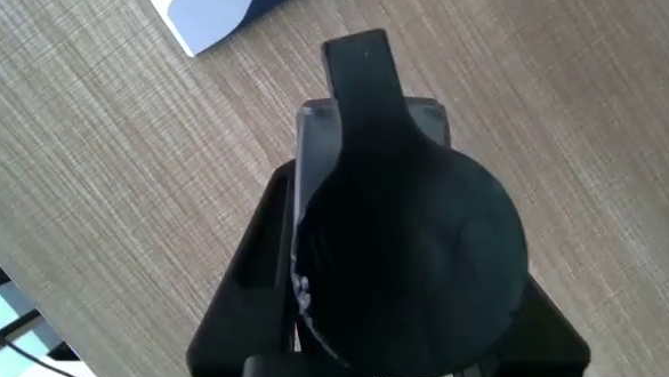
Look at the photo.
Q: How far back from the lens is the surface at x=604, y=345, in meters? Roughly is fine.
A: ~0.20 meters
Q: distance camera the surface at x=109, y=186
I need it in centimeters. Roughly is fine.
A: ~18 centimeters
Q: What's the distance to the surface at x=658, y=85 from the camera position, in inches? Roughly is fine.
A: ~8 inches
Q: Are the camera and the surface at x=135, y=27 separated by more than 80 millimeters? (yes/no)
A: yes
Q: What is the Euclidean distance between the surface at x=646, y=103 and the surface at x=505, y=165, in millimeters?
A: ~82 millimeters
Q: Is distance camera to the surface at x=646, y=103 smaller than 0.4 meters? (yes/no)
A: yes
